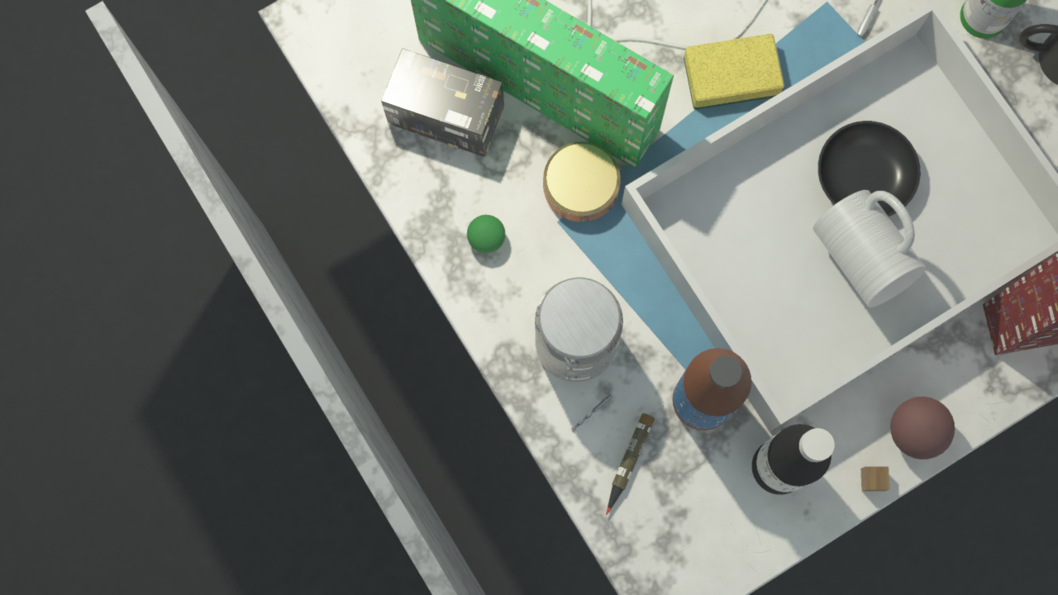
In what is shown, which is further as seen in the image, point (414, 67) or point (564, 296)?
point (414, 67)

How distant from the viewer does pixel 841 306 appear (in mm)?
1663

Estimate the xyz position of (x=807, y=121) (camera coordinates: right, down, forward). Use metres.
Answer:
(0.313, -0.198, 1.706)

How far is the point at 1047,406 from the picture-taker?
2.394 m

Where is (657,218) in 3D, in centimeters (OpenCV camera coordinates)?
(14.3, -8.8, 168.4)

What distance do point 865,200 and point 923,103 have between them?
0.603 ft

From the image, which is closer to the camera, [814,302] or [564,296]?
[564,296]

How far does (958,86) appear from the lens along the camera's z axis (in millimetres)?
1700

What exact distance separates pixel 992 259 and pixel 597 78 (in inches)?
19.61

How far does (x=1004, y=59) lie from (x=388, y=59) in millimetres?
703

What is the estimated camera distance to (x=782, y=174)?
1.693 m

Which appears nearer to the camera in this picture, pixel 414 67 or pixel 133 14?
pixel 414 67

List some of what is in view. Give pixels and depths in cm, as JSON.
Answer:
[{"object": "ball", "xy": [486, 234], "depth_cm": 164.3}, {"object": "sponge", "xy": [733, 71], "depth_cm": 168.7}]

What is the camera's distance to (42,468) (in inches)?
93.82

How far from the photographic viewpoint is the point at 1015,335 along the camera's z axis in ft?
5.183

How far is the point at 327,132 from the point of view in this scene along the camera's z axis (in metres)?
2.491

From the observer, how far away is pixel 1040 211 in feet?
5.523

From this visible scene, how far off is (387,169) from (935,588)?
1173 millimetres
